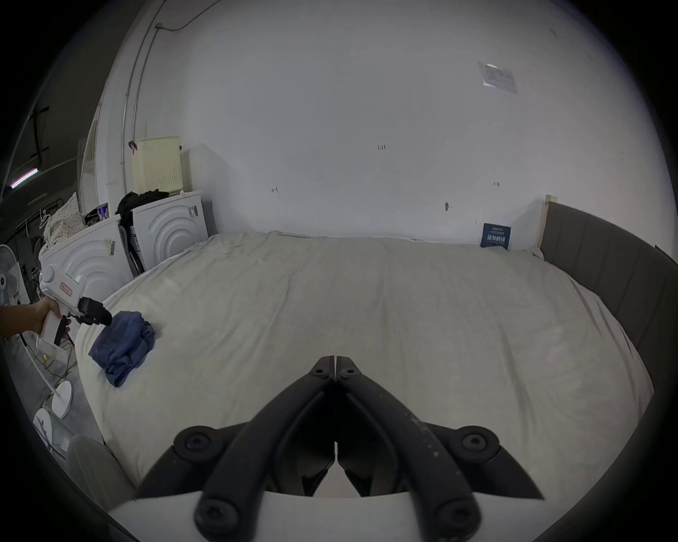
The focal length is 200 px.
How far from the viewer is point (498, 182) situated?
2.457 feet

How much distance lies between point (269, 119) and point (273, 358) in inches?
49.96

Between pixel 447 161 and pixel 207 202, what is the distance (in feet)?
5.484

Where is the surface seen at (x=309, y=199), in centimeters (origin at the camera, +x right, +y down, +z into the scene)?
(-17.1, -41.1, 109.4)

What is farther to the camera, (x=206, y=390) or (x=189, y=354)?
(x=189, y=354)

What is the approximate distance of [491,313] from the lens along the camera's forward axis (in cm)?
39.3

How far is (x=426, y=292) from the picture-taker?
50.0 centimetres

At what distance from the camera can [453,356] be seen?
30.8 centimetres

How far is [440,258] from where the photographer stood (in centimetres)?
71.4

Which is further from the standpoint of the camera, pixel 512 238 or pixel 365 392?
pixel 512 238

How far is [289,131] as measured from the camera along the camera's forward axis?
0.944 metres

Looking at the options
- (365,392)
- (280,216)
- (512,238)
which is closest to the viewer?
(365,392)

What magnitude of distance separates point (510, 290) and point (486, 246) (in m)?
0.552

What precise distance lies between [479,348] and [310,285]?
1.462 ft

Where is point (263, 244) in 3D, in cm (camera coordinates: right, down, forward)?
(-37.1, -13.4, 93.5)

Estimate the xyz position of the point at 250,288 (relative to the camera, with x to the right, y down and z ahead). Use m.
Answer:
(-0.261, 0.050, 0.549)

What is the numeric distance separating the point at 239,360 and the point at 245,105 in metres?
1.446

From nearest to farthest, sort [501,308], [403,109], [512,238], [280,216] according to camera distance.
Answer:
1. [501,308]
2. [403,109]
3. [512,238]
4. [280,216]

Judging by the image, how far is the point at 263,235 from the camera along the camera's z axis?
3.582 ft

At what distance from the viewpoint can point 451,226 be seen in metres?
0.930

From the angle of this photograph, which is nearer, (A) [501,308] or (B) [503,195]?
(A) [501,308]

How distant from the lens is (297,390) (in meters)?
0.075

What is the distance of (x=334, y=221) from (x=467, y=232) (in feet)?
2.420
